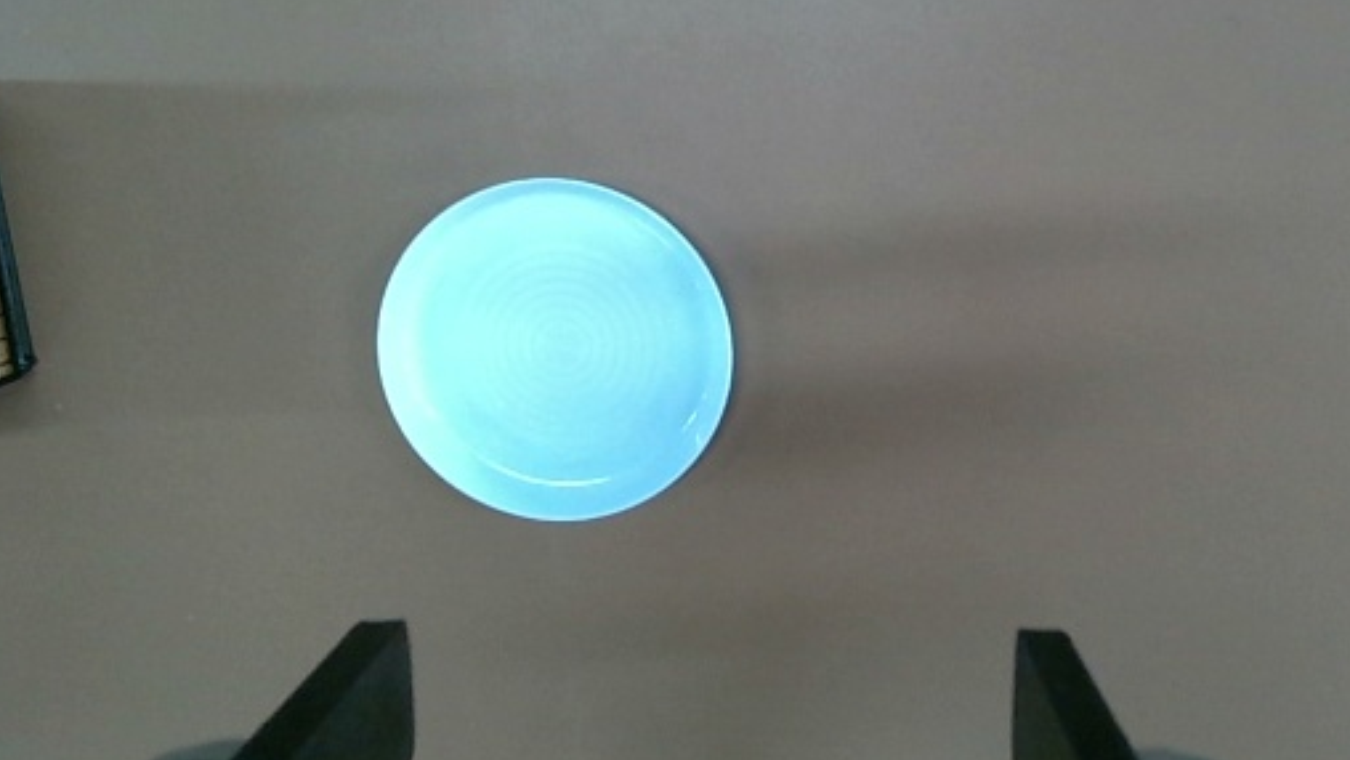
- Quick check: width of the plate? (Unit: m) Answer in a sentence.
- I'd put it at 0.187 m.
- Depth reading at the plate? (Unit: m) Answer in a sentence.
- That's 0.546 m.
